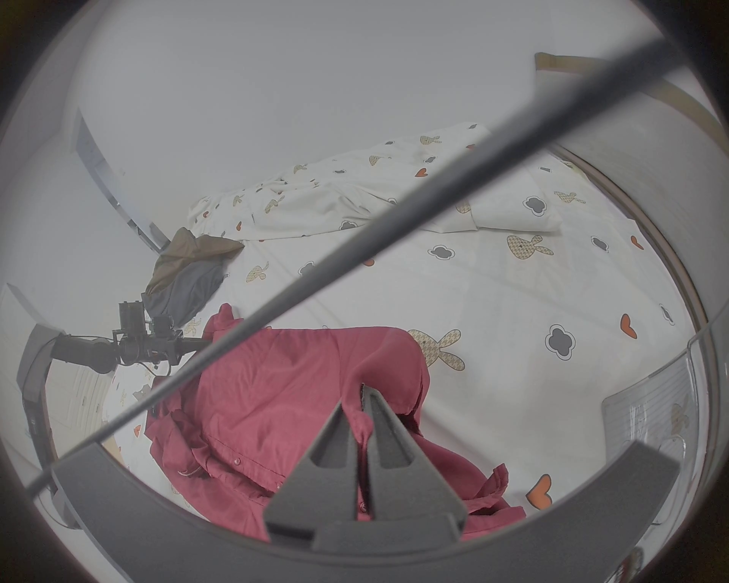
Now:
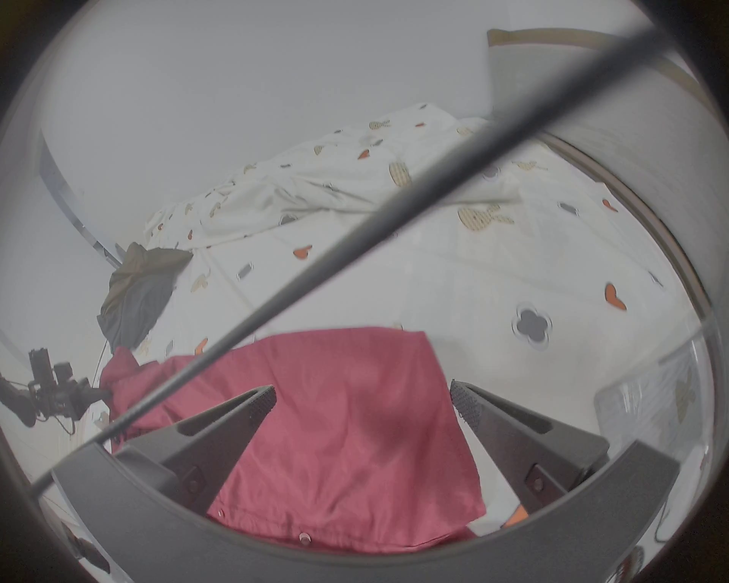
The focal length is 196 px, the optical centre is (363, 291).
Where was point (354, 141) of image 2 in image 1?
[407, 155]
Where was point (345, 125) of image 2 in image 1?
[396, 136]
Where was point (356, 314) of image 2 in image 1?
[420, 320]
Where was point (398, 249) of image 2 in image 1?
[456, 268]
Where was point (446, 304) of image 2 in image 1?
[495, 319]
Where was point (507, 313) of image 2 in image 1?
[541, 331]
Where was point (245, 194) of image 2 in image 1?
[306, 196]
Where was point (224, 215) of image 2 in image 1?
[282, 213]
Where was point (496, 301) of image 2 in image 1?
[534, 321]
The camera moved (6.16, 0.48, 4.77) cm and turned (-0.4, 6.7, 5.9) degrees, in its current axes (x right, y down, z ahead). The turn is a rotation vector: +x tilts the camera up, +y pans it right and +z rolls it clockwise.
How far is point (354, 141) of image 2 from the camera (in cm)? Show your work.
Same point in image 1: (407, 155)
Lens distortion: too large to triangulate
Depth ≈ 51.3 cm
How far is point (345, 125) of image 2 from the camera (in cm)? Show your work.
Same point in image 1: (396, 136)
Lens distortion: too large to triangulate
Depth ≈ 64.7 cm
